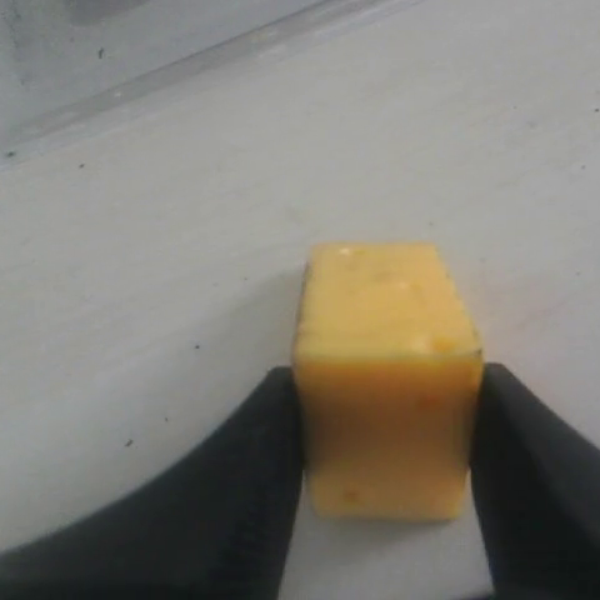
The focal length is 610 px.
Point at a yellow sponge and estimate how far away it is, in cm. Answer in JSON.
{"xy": [384, 375], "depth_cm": 10.7}
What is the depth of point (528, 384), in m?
0.15
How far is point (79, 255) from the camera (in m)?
0.19
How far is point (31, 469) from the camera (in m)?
0.16
